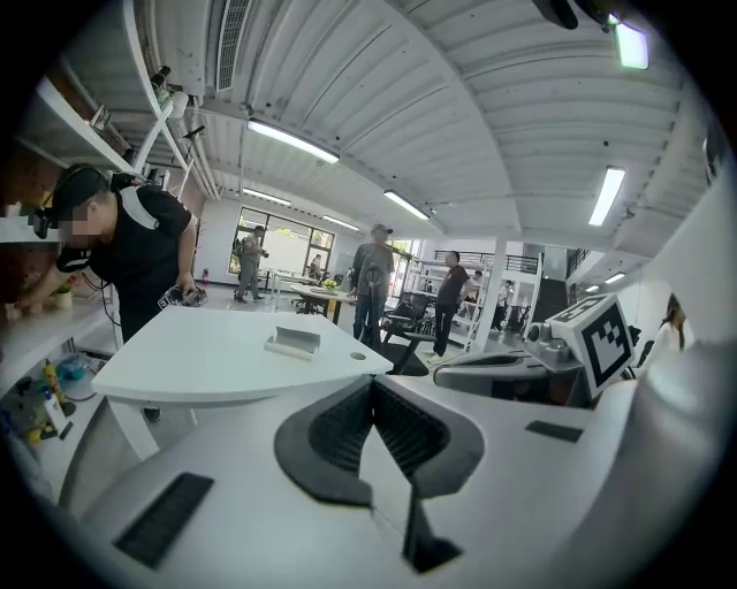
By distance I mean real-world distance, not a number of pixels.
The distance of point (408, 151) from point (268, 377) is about 2.86 m.
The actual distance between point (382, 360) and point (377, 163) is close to 2.99 m.
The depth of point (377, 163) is 2.45 m.
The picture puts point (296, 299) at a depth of 4.40 m.
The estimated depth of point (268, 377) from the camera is 0.35 m.
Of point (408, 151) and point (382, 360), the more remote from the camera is point (408, 151).
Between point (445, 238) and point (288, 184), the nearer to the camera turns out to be point (288, 184).
